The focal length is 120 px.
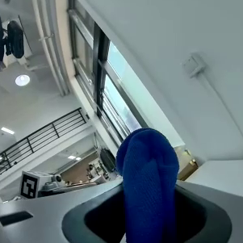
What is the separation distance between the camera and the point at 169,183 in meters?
0.081

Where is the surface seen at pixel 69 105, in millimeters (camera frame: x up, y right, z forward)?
(642, -2096, 4925)

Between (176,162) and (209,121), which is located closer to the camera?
(176,162)

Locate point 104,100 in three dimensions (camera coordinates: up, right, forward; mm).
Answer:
(488, -402, 2882)

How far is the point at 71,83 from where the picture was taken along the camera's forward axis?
443.6cm

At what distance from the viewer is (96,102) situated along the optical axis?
331.0 centimetres

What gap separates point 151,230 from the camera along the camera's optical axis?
2.66 inches

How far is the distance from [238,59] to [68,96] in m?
5.426

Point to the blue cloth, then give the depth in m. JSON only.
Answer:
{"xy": [147, 216], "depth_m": 0.071}

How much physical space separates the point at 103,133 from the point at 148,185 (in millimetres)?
4004

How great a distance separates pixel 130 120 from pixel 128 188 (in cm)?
208.5

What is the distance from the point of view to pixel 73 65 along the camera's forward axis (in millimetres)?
4143

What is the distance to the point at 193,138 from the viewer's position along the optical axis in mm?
637

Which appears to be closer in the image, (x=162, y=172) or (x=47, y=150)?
(x=162, y=172)

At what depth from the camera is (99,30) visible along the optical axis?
1456 mm

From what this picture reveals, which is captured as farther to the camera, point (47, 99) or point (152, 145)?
point (47, 99)

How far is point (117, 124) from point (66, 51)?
279.4cm

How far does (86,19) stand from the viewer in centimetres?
218.7
